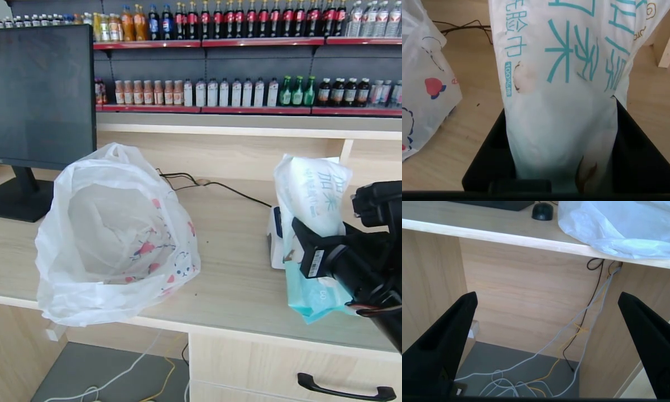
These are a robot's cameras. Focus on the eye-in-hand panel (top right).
How far is the bag at x=403, y=95 located from the surface at x=402, y=59?
(A) 2.9 centimeters (B) 4.1 centimeters (C) 2.0 centimeters (D) 5.9 centimeters
(D) 5.9 centimeters

Check whether the distance from the camera to the bag at x=403, y=95 exceeds 47 centimeters.
(A) No (B) Yes
(A) No

Along the viewing direction, how far away is the surface at x=406, y=184?
(A) 11.2 centimeters (B) 19.8 centimeters
(B) 19.8 centimeters

how far apart the surface at x=406, y=184 and the surface at x=485, y=132
(A) 3.9 centimeters (B) 6.0 centimeters (C) 9.5 centimeters (D) 2.5 centimeters
(C) 9.5 centimeters

